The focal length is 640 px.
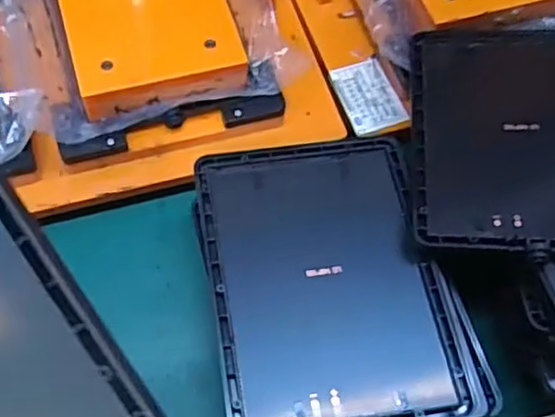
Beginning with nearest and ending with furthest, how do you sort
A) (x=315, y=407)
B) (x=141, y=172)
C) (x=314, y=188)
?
(x=315, y=407) < (x=314, y=188) < (x=141, y=172)

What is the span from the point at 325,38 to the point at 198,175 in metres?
0.170

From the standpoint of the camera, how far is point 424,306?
327 mm

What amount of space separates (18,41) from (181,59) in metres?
0.101

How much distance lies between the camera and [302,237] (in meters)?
0.344

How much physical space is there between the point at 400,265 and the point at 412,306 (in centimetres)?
2.3

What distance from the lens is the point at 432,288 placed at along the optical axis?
0.332 metres

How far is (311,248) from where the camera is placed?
0.341m

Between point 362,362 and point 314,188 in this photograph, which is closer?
point 362,362

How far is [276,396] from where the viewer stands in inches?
11.81

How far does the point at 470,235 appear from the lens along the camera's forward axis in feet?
1.083

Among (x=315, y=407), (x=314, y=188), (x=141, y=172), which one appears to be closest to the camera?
(x=315, y=407)

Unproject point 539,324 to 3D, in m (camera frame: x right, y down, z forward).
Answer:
(0.132, 0.059, 0.327)

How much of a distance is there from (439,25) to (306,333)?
0.727 feet

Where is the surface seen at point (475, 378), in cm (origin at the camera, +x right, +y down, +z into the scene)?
(9.7, 8.4, 31.4)

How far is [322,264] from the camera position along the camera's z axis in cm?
33.6

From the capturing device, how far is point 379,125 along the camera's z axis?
1.426 ft

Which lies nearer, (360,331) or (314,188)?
(360,331)

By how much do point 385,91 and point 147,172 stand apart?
0.170 metres

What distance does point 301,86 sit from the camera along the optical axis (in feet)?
1.450

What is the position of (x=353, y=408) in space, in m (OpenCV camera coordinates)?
(0.036, 0.095, 0.298)

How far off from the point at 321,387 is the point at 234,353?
4.5 centimetres

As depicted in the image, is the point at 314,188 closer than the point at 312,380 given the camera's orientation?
No
